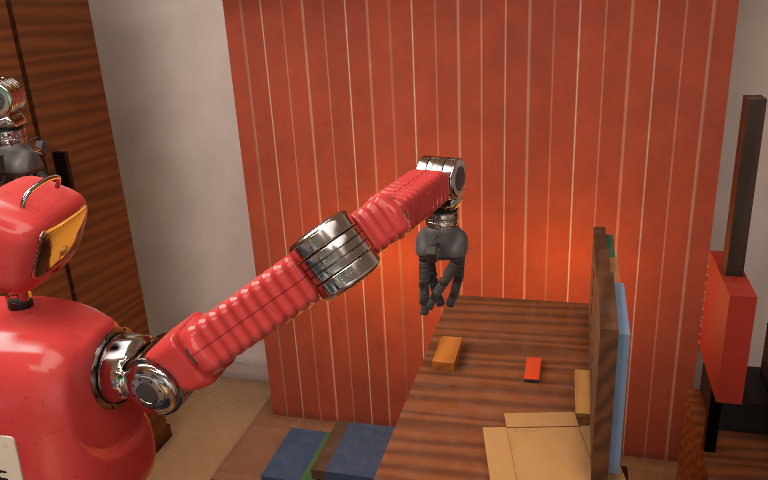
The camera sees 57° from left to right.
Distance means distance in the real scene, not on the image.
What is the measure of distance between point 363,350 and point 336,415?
346 millimetres

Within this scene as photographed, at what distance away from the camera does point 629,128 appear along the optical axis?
2.23 metres

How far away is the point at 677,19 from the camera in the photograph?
2.09m

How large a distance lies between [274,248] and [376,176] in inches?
20.37

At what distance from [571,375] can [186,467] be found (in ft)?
5.71

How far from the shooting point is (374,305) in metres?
2.69

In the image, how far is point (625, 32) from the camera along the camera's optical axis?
2135 mm

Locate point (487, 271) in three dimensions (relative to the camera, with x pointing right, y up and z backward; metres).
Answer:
(0.370, -0.113, -2.524)

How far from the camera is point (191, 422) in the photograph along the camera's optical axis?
305.2 cm

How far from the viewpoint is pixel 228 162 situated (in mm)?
3001

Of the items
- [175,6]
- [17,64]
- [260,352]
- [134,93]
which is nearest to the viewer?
[17,64]

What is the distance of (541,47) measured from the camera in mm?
2212

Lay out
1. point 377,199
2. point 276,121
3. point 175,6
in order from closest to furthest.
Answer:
point 377,199, point 276,121, point 175,6

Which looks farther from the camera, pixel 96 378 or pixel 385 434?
pixel 385 434

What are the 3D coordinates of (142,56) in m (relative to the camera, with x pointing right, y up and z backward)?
(-1.003, 0.762, -2.931)

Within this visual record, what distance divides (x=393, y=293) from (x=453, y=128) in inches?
26.38

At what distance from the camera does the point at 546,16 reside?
217.7 cm

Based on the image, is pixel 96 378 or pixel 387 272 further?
pixel 387 272

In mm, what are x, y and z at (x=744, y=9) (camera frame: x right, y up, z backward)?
(1181, 755, -2313)

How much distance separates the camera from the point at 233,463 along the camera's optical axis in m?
2.71

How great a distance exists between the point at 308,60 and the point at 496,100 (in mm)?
657

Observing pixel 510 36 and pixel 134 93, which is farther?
pixel 134 93

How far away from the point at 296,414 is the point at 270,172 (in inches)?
41.41
